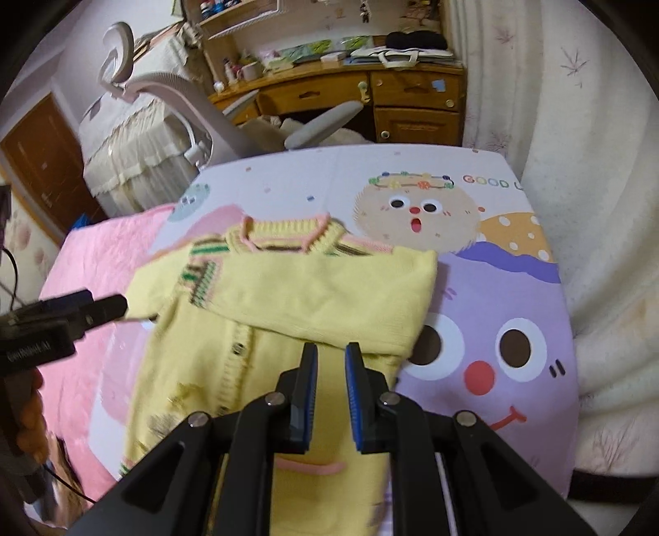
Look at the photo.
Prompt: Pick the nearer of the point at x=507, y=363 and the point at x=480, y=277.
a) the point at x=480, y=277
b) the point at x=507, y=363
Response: b

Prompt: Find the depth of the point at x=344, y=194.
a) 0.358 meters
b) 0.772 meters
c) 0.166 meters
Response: a

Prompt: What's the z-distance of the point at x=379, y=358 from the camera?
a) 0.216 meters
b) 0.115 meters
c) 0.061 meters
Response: a

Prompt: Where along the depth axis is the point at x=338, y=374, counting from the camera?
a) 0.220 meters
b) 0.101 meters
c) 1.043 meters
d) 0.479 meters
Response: a

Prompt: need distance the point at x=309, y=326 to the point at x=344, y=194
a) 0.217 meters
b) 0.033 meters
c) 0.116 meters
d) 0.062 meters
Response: a

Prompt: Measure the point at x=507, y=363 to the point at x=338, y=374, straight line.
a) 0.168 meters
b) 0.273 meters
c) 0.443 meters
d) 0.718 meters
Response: a

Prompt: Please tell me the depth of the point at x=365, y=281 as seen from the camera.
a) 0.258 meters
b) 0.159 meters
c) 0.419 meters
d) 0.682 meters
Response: a

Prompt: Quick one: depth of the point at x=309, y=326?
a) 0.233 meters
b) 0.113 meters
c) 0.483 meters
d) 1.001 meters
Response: a

